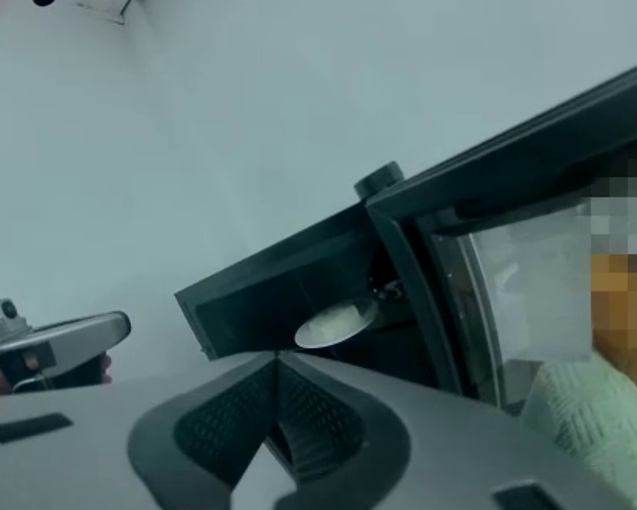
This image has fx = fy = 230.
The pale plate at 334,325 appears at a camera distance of 38 cm.
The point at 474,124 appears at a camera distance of 53 cm.
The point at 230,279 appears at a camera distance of 29 cm.
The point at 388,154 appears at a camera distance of 63 cm.
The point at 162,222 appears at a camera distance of 70 cm.
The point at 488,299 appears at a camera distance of 15 cm.
